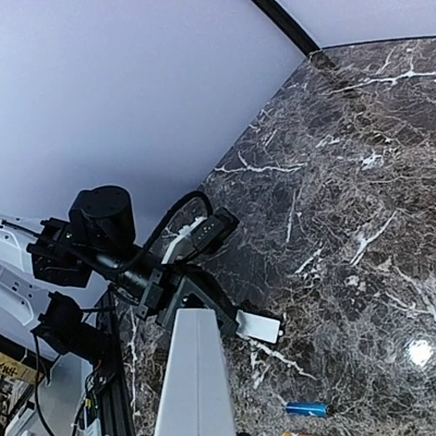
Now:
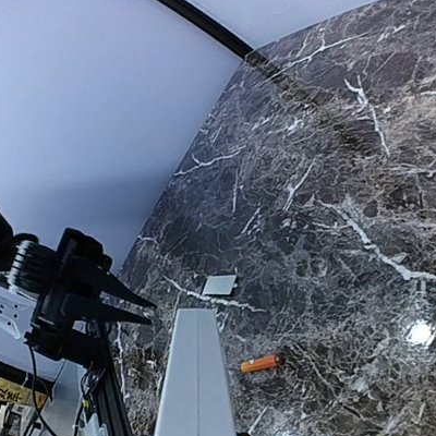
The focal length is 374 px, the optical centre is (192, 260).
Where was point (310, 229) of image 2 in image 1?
[381, 299]
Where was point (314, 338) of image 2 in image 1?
[369, 431]
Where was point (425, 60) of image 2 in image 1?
out of view
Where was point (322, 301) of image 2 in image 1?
[384, 392]
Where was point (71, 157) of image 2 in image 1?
[105, 132]
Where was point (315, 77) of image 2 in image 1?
[400, 108]
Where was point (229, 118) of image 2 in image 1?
[287, 122]
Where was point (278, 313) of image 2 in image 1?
[331, 387]
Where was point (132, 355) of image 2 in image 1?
[147, 369]
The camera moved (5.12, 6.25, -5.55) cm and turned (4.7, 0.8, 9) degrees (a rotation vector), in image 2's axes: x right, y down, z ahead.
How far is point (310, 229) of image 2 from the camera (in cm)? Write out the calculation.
In image 1: (381, 299)
Lens distortion: too large to triangulate
Depth by eye ≈ 35.0 cm
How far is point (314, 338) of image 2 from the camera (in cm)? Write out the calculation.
In image 1: (369, 431)
Lens distortion: too large to triangulate
Depth by eye ≈ 28.5 cm
